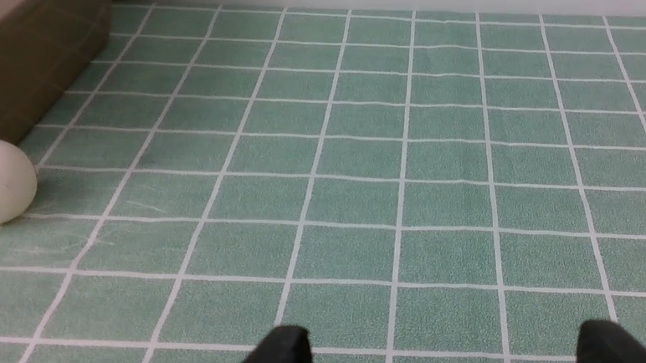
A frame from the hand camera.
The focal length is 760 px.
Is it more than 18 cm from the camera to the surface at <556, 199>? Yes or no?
Yes.
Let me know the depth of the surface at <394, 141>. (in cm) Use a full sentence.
From where the picture was taken, the surface at <394, 141> is about 43.2 cm away.
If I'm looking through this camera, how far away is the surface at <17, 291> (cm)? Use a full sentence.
The z-distance from the camera to the surface at <17, 291> is 35.1 cm.
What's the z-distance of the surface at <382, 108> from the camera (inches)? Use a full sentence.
In camera coordinates, the surface at <382, 108> has a depth of 18.2 in.
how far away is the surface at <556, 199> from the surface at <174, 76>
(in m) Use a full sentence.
Taking depth into account, the surface at <174, 76> and the surface at <556, 199> are 0.258 m apart.
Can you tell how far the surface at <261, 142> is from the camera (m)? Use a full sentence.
The z-distance from the camera to the surface at <261, 142> is 0.438 m.
